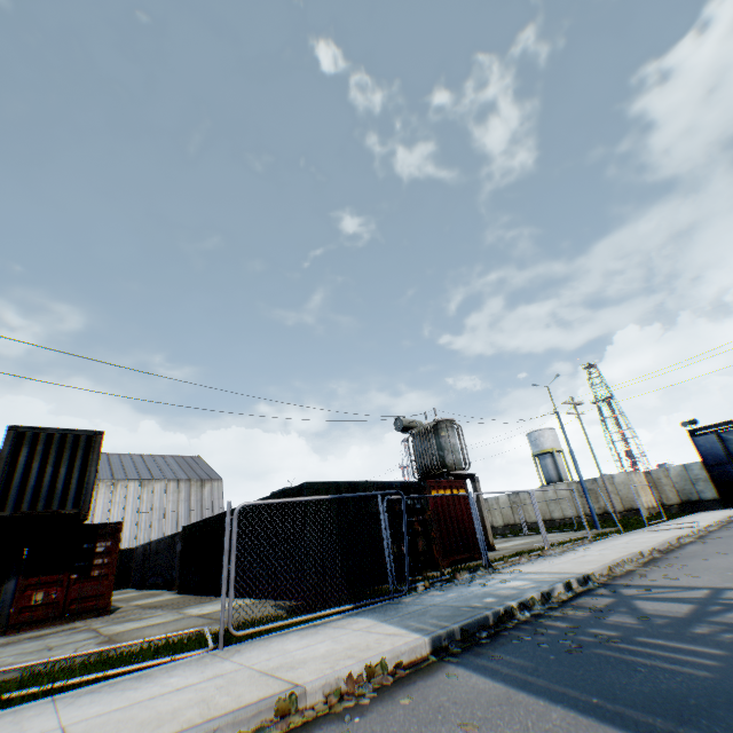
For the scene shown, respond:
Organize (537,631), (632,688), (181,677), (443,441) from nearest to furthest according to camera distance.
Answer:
(632,688), (181,677), (537,631), (443,441)

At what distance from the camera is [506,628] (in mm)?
5625

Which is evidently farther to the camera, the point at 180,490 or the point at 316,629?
the point at 180,490

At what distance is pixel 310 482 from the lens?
10.8 metres

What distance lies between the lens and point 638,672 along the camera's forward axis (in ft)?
11.7

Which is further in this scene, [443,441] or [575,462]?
[575,462]

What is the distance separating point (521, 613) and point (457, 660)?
2.33 meters

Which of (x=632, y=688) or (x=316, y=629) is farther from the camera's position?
(x=316, y=629)

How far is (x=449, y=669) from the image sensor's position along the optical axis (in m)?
4.30

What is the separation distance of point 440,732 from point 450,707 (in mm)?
460

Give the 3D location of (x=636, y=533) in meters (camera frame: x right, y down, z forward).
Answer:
(12.46, 7.70, 16.94)

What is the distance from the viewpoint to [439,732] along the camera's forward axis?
3.00 m

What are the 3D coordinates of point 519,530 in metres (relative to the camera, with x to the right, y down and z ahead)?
(14.01, 15.06, 33.59)

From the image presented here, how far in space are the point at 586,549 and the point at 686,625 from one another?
31.9 feet

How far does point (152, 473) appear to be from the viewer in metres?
49.0

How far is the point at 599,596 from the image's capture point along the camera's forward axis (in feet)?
22.5

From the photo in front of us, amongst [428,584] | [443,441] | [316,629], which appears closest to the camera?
[316,629]

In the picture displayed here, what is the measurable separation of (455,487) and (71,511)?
1363 cm

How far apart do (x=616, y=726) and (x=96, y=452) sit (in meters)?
15.4

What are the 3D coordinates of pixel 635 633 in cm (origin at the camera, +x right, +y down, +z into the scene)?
(340, 339, 464)

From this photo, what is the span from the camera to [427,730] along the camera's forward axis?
306 cm

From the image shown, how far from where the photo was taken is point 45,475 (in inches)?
471

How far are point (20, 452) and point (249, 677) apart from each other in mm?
12352
